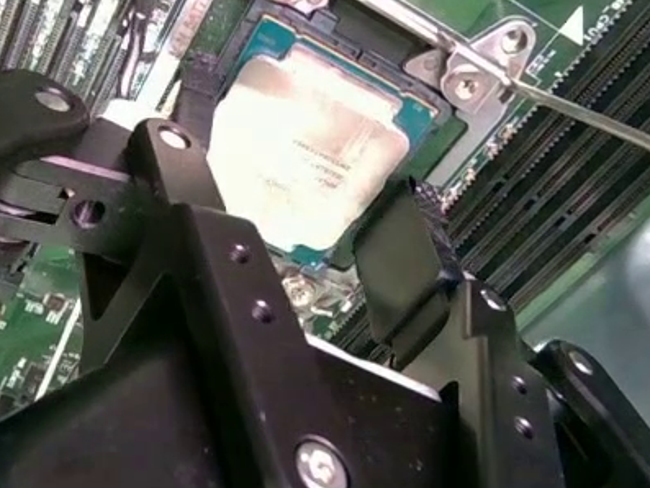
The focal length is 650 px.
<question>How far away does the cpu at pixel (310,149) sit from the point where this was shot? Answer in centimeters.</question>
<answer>~14.7 centimeters</answer>
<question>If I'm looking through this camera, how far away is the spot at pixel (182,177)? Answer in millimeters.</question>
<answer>~99 millimeters</answer>
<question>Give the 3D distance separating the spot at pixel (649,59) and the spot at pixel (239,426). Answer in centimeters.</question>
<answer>~12.8 centimeters</answer>
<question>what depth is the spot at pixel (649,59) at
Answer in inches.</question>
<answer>~5.8 inches</answer>
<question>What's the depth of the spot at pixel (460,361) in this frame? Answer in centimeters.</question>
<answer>~10.2 centimeters</answer>
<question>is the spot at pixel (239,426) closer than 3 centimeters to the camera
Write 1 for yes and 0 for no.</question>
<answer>0</answer>
